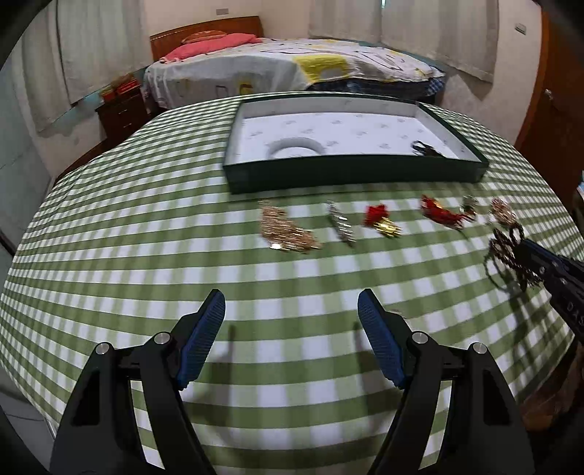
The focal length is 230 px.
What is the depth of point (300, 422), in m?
0.10
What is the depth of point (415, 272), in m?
0.16
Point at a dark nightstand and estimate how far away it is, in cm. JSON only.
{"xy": [122, 114], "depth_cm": 135.3}
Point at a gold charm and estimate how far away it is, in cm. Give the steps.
Position in the image: (280, 231)
Opposite edges: (271, 248), (293, 221)
Size in the image = sqrt((293 - 271)^2 + (248 - 221)^2) = 35 px
Real size: about 2.9 cm
Depth = focal length * real size / size in the image = 230 * 2.9 / 35 = 19.1 cm
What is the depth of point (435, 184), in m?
0.22
